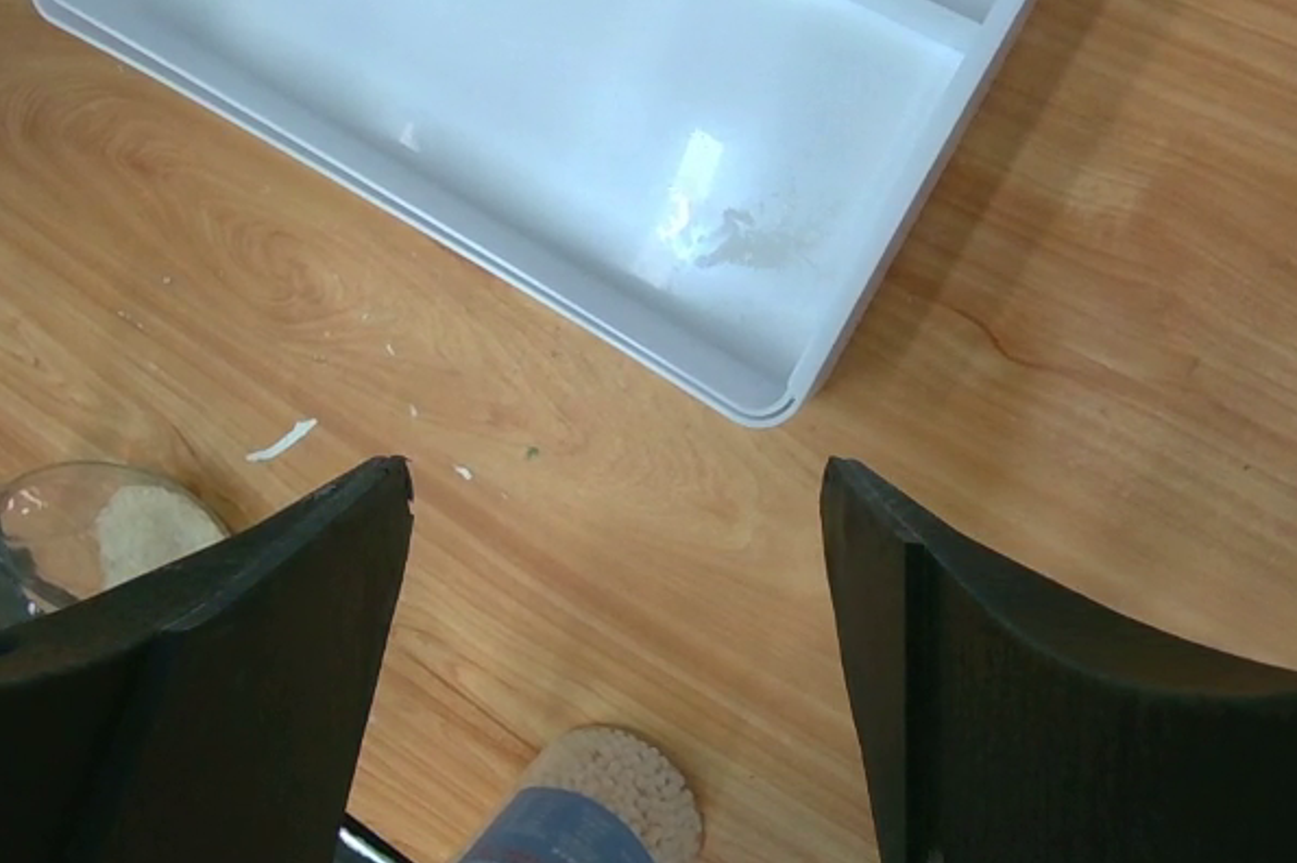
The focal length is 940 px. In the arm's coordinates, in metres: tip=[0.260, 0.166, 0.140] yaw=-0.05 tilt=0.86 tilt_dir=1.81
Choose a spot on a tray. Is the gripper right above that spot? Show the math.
Tray: pixel (628, 51)
Where the gripper would land: (733, 419)
Gap right in the picture ≈ -0.039 m
Gap up in the picture ≈ 0.100 m
Picture right, in the arm's axes = (cos(yaw), sin(yaw)) = (cos(-0.05), sin(-0.05)) = (0.999, -0.050)
Picture up, in the arm's axes = (-sin(yaw), cos(yaw)) = (0.050, 0.999)
Move = gap right × picture right + gap up × picture up = -0.039 × (0.999, -0.050) + 0.100 × (0.050, 0.999) = (-0.034, 0.102) m
New position = tip + move = (0.260, 0.166) + (-0.034, 0.102) = (0.226, 0.268) m
Length of the move = √((-0.034)² + 0.102²) = 0.108 m
Lined up (within 0.02 m)? 0.108 ≥ 0.02, so no
